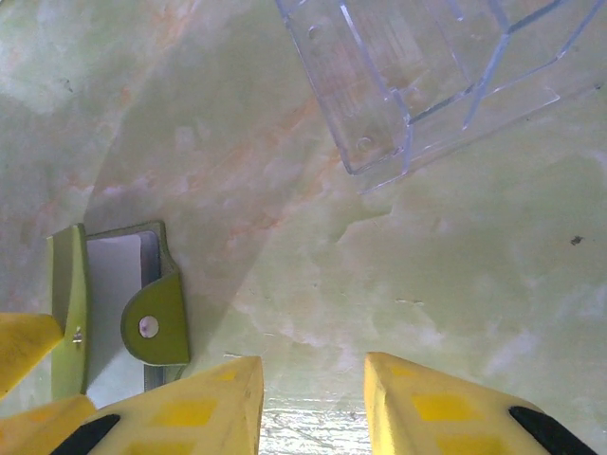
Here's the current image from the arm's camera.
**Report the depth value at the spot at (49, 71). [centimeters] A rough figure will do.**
25 cm

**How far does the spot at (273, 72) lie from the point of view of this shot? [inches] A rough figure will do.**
7 in

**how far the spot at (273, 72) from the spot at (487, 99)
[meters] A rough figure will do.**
0.10 m

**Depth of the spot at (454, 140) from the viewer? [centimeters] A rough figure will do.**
15 cm

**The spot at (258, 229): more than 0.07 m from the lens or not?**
yes

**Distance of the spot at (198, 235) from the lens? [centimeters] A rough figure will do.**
19 cm

